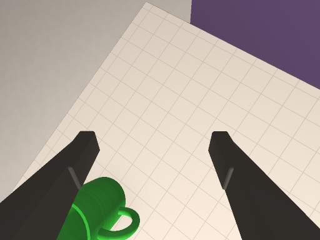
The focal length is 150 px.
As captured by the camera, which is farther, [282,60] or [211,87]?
[282,60]

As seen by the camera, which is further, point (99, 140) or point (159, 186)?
point (99, 140)

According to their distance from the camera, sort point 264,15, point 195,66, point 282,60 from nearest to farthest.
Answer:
point 195,66 < point 264,15 < point 282,60

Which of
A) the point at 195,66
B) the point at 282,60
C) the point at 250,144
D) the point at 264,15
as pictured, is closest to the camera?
the point at 250,144

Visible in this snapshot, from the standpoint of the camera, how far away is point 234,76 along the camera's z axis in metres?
0.240

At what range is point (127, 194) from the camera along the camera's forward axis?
24.0 cm

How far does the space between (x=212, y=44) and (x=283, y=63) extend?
14.00 inches

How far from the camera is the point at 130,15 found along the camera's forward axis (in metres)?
1.067

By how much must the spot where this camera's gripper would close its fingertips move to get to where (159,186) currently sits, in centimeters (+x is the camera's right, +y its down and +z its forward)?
(0.4, 9.0, 13.8)

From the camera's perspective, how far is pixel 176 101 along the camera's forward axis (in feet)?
0.814

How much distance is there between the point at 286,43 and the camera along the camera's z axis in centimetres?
39.3

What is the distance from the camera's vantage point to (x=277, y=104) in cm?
22.5

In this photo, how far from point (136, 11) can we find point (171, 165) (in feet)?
3.921

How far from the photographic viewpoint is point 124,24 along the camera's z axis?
1.065 metres

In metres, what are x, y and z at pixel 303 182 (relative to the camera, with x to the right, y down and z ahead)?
(0.198, 0.087, 0.208)

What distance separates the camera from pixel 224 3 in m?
0.401

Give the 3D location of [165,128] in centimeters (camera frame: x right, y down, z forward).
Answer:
(1.0, 1.4, 24.5)

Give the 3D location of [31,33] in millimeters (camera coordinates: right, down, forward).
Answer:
(-1014, -680, 1175)

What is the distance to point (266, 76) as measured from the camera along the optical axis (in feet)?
0.764

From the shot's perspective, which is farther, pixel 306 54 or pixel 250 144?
pixel 306 54

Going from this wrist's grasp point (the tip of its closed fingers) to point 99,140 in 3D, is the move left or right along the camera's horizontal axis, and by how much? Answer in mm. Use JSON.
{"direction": "left", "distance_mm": 101}

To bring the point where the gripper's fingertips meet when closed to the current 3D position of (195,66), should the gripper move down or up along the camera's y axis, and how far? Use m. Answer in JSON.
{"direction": "up", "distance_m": 0.103}

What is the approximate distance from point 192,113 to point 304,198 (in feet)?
0.627

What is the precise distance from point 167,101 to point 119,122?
0.090 metres

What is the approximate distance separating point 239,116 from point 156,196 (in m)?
0.180

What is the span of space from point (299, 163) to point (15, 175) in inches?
58.66

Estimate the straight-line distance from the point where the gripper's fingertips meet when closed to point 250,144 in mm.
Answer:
190
